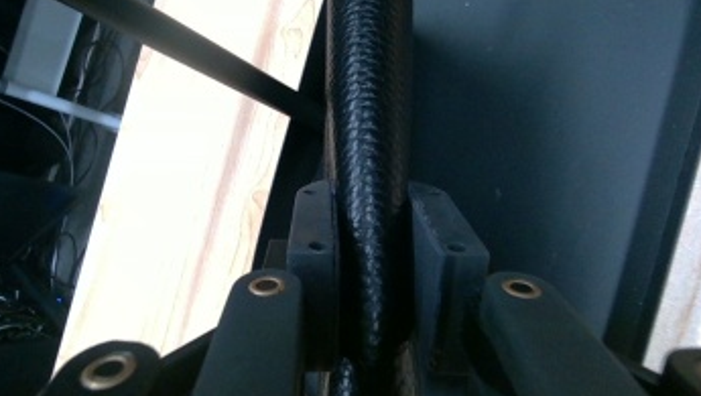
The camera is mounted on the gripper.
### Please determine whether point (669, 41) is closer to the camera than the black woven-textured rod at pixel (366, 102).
No.

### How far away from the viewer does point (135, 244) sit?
31.6 centimeters.

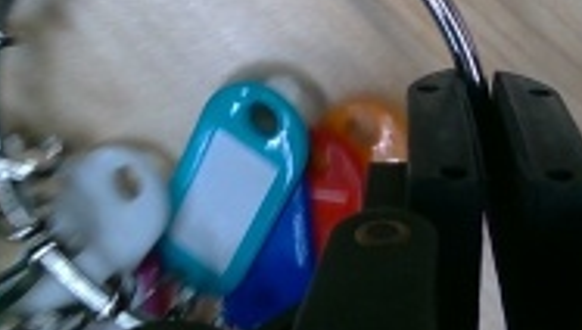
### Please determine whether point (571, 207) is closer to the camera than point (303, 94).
Yes.

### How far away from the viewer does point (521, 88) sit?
9.5 centimeters.

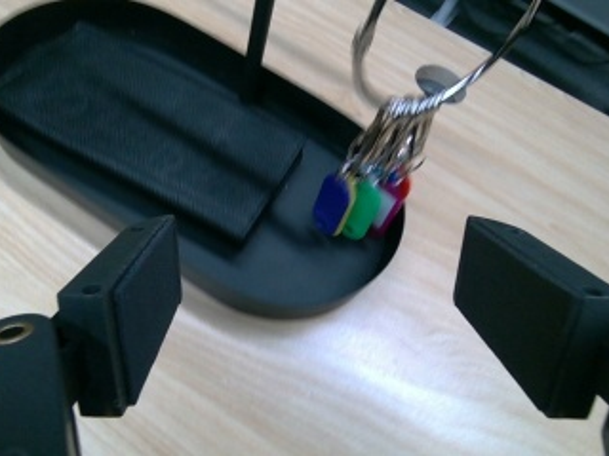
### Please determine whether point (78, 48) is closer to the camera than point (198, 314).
No.

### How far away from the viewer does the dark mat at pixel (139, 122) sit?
26.8 centimeters.

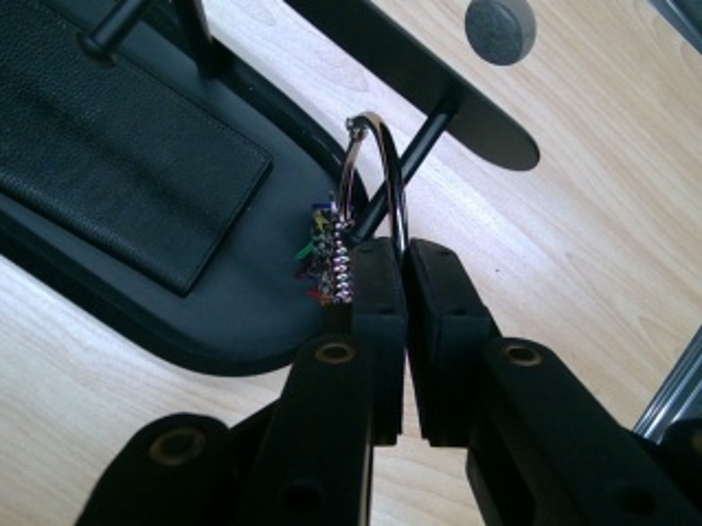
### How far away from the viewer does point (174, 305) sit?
28.4 centimeters.

